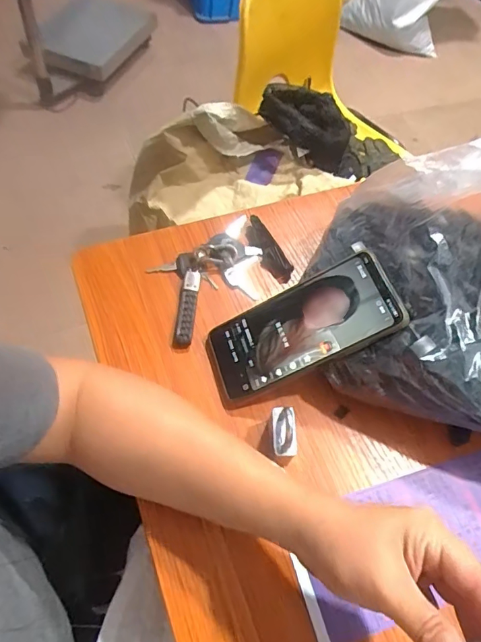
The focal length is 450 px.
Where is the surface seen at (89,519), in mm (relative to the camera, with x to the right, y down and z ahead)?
(-161, 212, 483)

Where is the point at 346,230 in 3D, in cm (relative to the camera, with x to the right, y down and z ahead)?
(10.0, -8.5, 42.5)

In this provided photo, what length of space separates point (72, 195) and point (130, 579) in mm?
1258

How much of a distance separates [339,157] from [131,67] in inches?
39.91

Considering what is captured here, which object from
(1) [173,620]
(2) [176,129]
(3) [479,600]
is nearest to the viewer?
(3) [479,600]

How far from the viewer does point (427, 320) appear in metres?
0.358

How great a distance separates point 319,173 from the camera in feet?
2.979

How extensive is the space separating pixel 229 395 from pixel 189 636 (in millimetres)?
179

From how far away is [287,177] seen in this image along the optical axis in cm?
92.4

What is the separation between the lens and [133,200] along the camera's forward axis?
90.8cm

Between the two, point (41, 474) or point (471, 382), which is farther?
point (41, 474)

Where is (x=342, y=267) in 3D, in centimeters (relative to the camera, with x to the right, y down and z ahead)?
(9.0, -4.7, 39.8)

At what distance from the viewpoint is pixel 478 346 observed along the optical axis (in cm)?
35.5

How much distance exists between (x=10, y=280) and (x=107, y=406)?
1186 millimetres

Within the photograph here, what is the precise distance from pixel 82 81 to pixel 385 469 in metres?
1.549

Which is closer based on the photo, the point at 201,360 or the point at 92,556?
the point at 201,360

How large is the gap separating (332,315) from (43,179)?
50.91 inches

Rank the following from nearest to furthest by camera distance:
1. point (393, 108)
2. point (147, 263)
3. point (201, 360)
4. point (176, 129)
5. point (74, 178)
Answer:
point (201, 360), point (147, 263), point (176, 129), point (74, 178), point (393, 108)

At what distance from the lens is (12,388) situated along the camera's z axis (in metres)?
0.282

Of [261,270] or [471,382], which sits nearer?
[471,382]

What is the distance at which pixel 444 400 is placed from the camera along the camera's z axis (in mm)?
362

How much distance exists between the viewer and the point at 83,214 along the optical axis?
141.4cm

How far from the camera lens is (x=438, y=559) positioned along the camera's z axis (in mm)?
243
